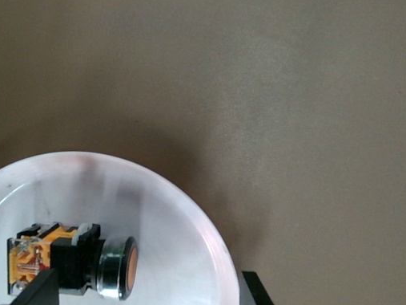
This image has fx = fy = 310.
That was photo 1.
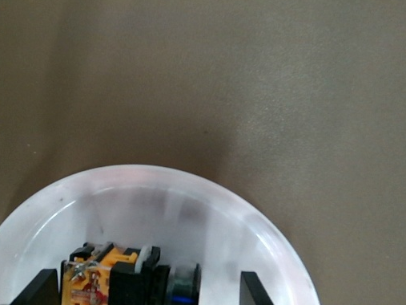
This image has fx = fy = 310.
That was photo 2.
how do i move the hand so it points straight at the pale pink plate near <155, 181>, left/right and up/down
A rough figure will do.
Right 0 cm, up 5 cm
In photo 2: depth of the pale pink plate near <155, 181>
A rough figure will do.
16 cm
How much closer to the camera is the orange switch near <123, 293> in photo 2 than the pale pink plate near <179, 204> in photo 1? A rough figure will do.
4 cm
